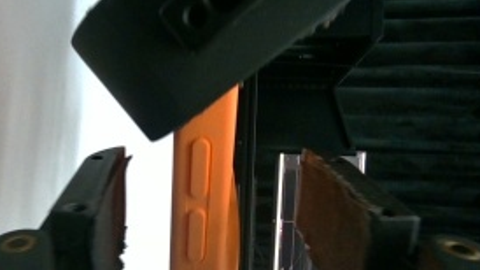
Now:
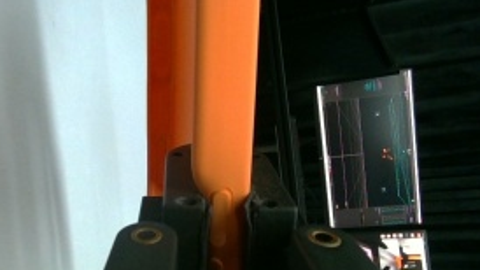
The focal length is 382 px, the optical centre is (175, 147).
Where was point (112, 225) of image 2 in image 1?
out of view
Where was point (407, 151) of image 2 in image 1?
hidden
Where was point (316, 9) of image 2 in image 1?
[290, 80]
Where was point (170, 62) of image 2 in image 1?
hidden
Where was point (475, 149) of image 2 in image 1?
hidden
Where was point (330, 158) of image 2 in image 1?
[282, 222]
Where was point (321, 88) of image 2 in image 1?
[284, 156]
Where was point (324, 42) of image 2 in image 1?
[293, 113]
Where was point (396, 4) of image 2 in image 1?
[360, 89]
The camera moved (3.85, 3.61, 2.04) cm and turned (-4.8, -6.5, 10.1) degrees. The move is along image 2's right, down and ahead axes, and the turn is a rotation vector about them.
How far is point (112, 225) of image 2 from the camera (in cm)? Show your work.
In image 1: out of view, so can't triangulate
Estimated depth ≈ 24.8 cm
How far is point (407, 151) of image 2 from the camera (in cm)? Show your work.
In image 1: hidden, so can't triangulate
Estimated depth ≈ 137.9 cm
